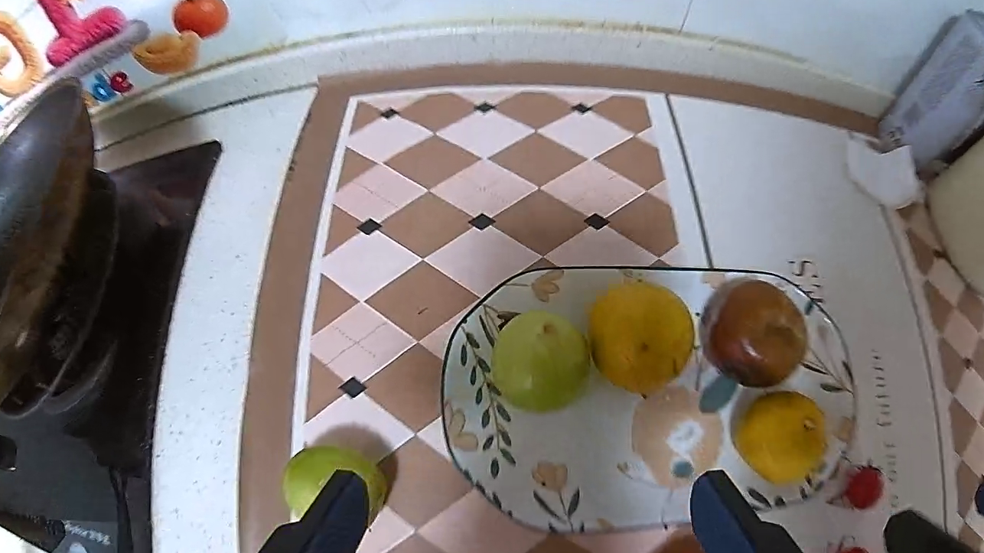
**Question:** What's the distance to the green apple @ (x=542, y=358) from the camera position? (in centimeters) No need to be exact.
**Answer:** It's about 23 cm away.

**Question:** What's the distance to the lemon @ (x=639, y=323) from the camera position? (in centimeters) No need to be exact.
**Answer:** It's about 24 cm away.

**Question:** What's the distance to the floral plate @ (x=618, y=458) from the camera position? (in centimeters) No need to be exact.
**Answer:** It's about 27 cm away.

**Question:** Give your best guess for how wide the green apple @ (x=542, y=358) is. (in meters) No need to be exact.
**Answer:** Around 0.05 m, I'd say.

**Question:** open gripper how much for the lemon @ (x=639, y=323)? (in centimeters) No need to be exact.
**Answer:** Around 6 cm, I'd say.

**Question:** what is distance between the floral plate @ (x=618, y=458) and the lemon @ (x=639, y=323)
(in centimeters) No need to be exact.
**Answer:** ~9 cm

